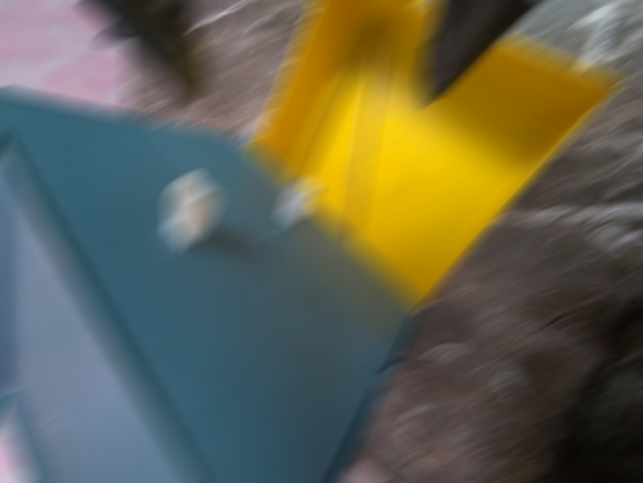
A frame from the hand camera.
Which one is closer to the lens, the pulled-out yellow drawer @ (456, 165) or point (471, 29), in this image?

Point (471, 29).

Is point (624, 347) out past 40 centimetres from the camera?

No.

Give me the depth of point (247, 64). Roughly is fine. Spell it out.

Thirty-one centimetres.

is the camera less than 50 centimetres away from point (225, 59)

Yes.

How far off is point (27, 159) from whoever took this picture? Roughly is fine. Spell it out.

Nine centimetres.

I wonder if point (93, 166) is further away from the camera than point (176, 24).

Yes.

